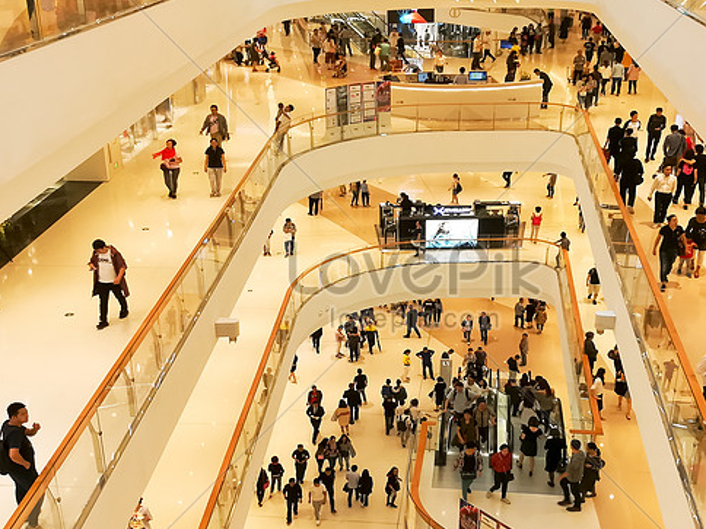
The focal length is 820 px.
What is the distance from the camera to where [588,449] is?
11.1 m

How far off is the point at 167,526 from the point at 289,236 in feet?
25.9

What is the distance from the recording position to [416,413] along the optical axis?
15.4 m

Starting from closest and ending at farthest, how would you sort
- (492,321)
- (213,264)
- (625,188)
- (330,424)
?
(213,264) → (625,188) → (330,424) → (492,321)

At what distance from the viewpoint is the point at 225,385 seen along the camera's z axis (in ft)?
43.8

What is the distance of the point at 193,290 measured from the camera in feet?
27.9

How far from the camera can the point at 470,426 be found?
1193cm

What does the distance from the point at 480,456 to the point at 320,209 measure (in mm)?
8352

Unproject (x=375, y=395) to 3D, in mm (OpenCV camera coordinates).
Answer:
(460, 2608, 16223)

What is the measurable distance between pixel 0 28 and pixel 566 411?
1272 centimetres

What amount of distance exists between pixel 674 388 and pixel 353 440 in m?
9.14

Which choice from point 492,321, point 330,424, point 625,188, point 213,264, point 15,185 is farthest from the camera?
point 492,321

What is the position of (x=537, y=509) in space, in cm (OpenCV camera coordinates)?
(266, 353, 1158)

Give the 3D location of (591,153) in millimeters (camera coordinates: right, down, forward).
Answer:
(3776, -1752, 12771)

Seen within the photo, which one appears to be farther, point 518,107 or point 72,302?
point 518,107

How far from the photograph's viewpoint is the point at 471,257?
53.6 feet

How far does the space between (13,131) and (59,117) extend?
2.25 ft

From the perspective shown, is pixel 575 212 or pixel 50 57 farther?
pixel 575 212

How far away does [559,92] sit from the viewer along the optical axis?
21.1 m

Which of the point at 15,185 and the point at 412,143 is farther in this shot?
the point at 412,143

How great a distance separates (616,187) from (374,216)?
31.6 feet

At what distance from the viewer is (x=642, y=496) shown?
442 inches

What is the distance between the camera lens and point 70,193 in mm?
13998
